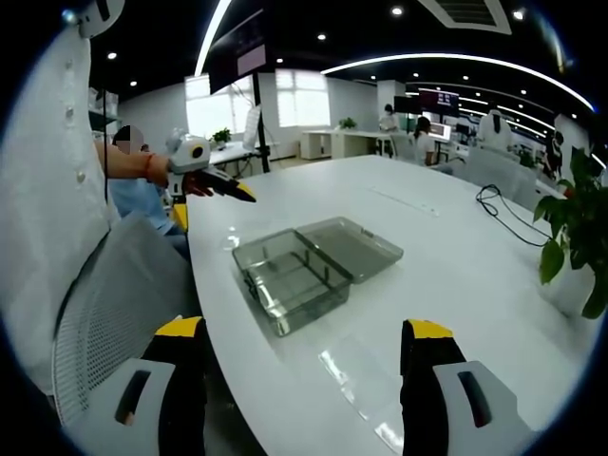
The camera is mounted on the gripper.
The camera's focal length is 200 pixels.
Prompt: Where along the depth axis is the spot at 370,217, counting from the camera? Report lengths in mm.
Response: ~481 millimeters

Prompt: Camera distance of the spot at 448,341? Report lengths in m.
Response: ~0.070 meters

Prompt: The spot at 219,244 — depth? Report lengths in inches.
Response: ~16.3 inches

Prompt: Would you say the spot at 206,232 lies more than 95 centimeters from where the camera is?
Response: No

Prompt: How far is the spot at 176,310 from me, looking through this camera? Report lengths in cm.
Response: ~24.2 centimeters

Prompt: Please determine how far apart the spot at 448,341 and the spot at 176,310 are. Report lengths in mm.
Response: ~323 millimeters

